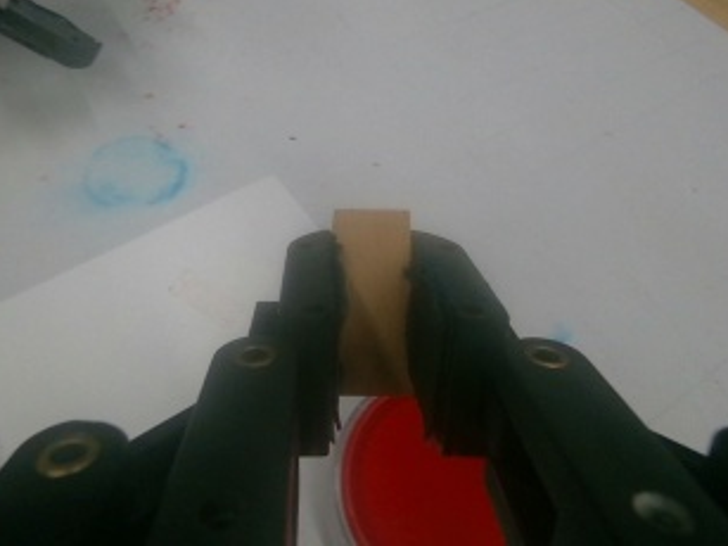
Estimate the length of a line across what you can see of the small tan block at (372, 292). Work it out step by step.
Actual size ≈ 3.5 cm
Edge pixels: (372, 209), (374, 394)
Size in the image = √((374 - 372)² + (394 - 209)²) = 185 px
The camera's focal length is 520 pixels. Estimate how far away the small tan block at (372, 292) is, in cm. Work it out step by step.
Depth = focal length · actual size / size in the image = 520 · 3.5 / 185 = 9.8 cm
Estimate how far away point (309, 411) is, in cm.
7.8
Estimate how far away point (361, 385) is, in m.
0.095
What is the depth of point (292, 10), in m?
0.323
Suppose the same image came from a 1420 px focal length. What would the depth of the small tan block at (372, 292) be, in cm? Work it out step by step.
Depth = focal length · actual size / size in the image = 1420 · 3.5 / 185 = 26.9 cm
